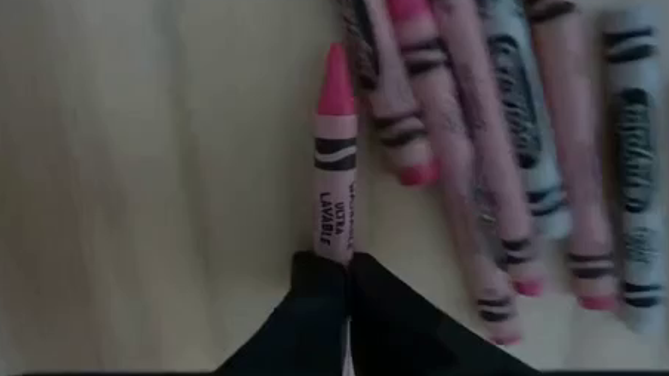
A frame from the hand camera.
**Question:** Say the depth of pixel (x=191, y=369). Write numbers in words.
**Answer:** ten centimetres

**Question:** I'm wondering how far the pink crayon at (x=332, y=170) is from pixel (x=191, y=369). Write numbers in words.
**Answer:** five centimetres

**Question:** what is distance between pixel (x=264, y=173) and pixel (x=11, y=21)
Write numbers in words.
**Answer:** five centimetres

**Question:** distance camera pixel (x=264, y=173)
Write numbers in words.
**Answer:** nine centimetres

**Question:** I'm wondering how far pixel (x=477, y=273) is from pixel (x=113, y=199). Write numbers in words.
**Answer:** seven centimetres

**Question:** What is the depth value of pixel (x=632, y=126)? Write numbers in words.
**Answer:** ten centimetres

